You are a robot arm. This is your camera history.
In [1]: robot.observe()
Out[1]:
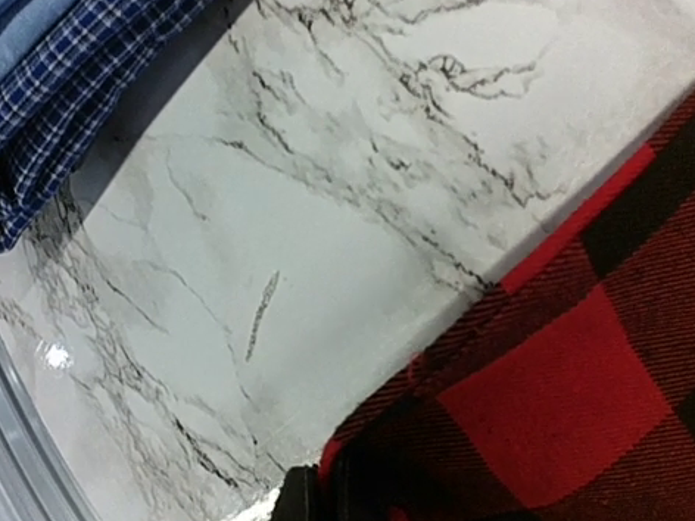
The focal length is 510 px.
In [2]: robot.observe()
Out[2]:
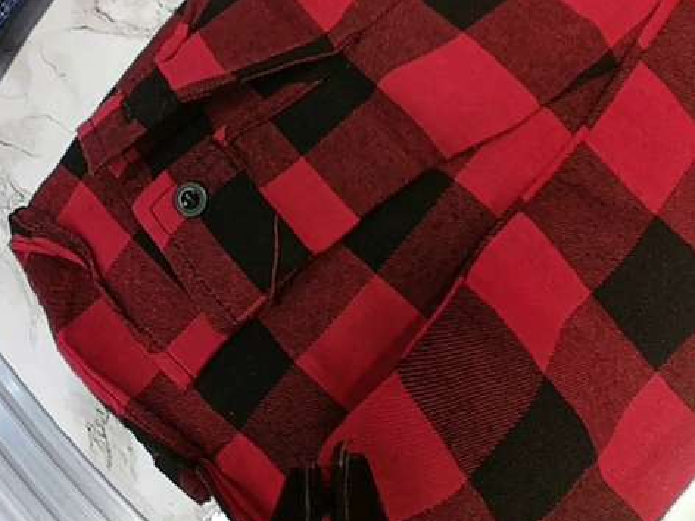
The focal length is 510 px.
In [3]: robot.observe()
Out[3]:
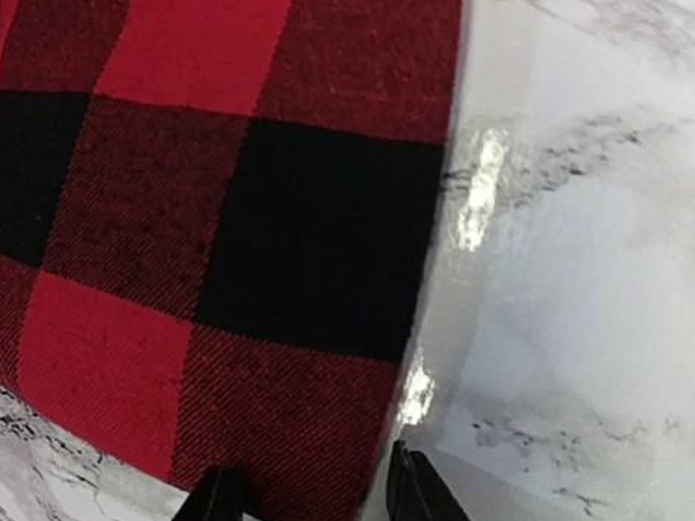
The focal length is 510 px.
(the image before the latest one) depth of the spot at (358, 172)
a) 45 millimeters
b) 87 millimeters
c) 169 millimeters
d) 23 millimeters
c

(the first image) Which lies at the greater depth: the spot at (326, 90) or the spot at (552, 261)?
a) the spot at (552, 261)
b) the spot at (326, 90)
b

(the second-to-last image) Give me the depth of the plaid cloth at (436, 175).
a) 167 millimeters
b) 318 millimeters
a

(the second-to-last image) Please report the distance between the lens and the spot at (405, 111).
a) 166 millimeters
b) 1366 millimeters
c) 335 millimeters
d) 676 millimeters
a

